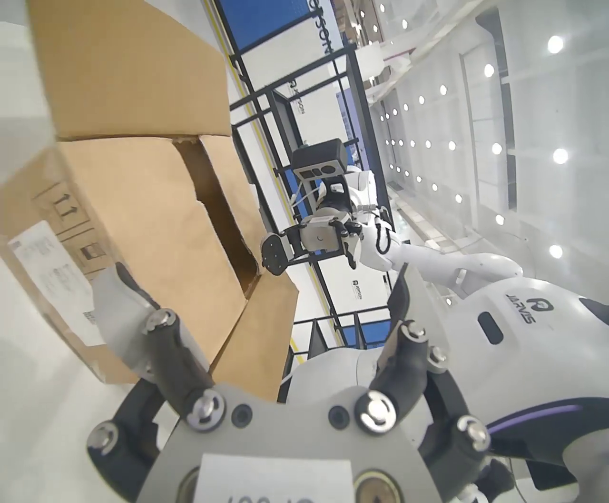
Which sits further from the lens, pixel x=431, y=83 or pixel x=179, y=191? pixel x=431, y=83
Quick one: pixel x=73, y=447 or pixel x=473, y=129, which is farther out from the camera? pixel x=473, y=129
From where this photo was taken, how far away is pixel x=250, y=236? 386 mm
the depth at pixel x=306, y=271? 3405 mm
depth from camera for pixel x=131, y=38 178 mm
